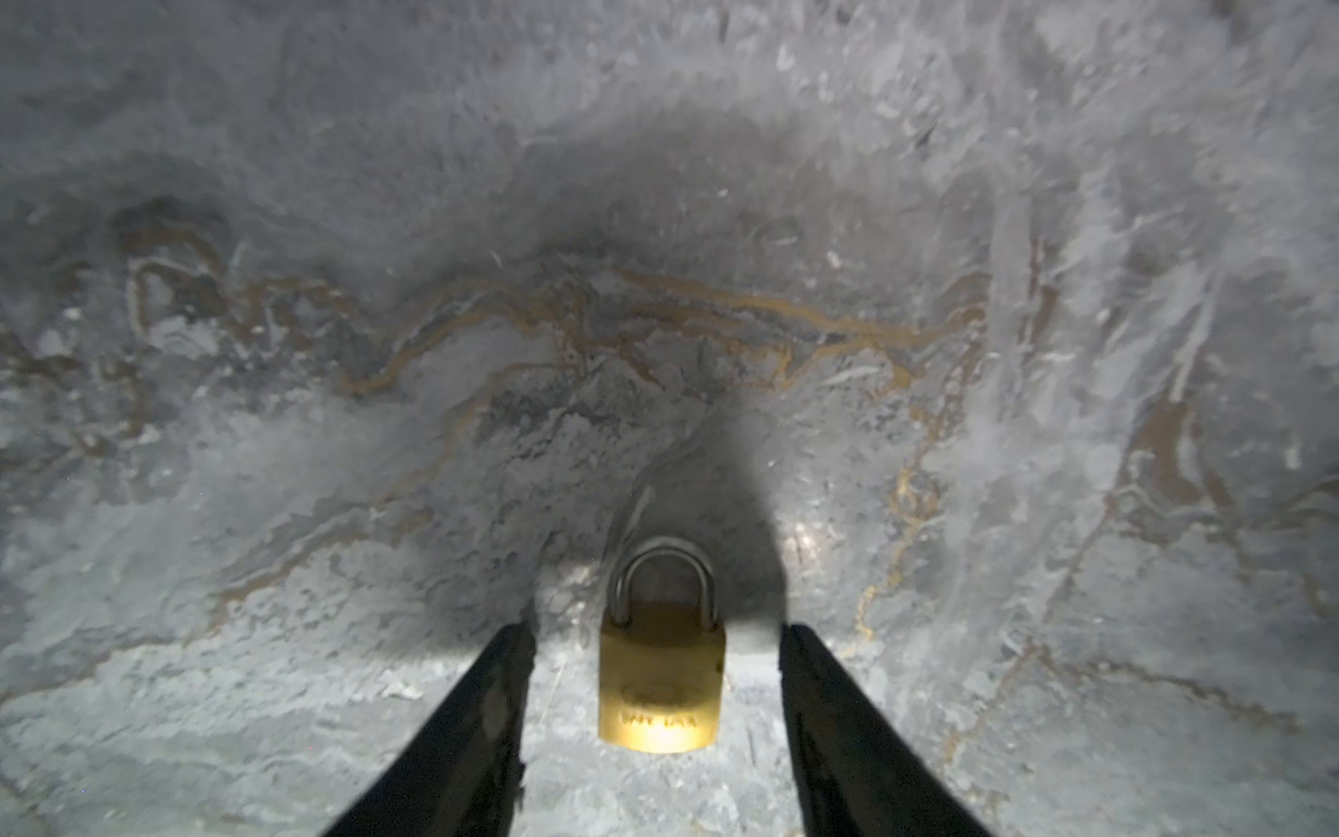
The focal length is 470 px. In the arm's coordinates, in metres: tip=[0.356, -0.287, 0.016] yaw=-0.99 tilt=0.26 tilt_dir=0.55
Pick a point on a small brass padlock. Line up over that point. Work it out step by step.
Small brass padlock: at (660, 681)
Spot straight below the gripper: (654, 662)
Gap right in the image ~ 0.001 m
Gap up in the image ~ 0.002 m
Image right, in the arm's axes = (cos(yaw), sin(yaw)) = (cos(-0.99), sin(-0.99)) = (0.549, -0.836)
Image up, in the arm's axes = (-sin(yaw), cos(yaw)) = (0.836, 0.549)
Move = gap right * image right + gap up * image up = 0.001 * (0.549, -0.836) + 0.002 * (0.836, 0.549) = (0.002, 0.000) m
New position = tip + move = (0.356, -0.287) + (0.002, 0.000) = (0.358, -0.287) m
Distance to move = sqrt(0.002**2 + 0.000**2) = 0.002 m
Lined up before the move (within 0.02 m)? 0.002 < 0.02, so yes
